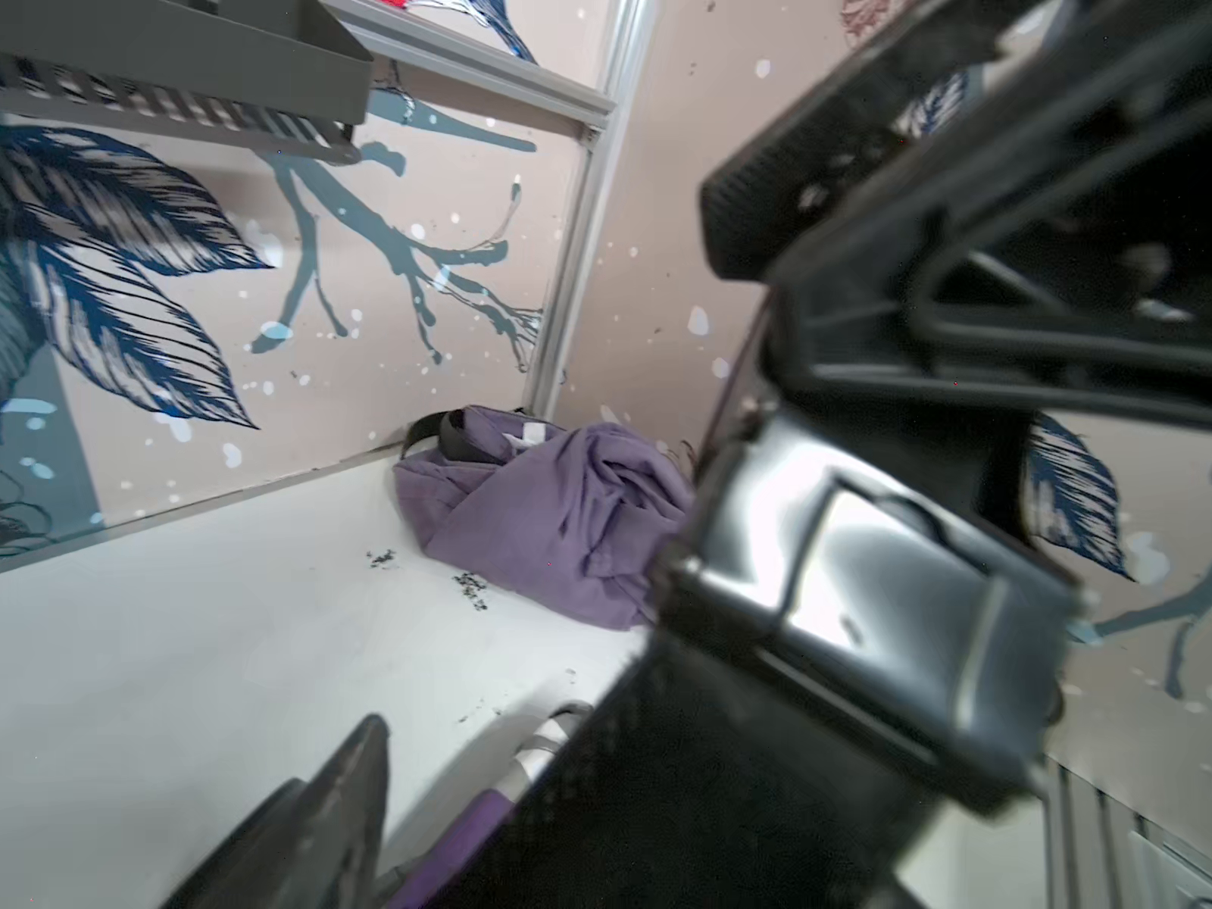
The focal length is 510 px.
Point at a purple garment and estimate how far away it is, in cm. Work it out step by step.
Location: (538, 513)
Edges: (505, 589), (562, 429)
Apparent span = sqrt((562 - 505)^2 + (589 - 429)^2) = 170 px
Real span ≈ 18.2 cm
Depth = focal length * real span / apparent span = 510 * 18.2 / 170 = 54.6 cm
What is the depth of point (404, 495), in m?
0.57
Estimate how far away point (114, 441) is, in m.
0.46
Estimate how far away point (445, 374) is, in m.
0.72
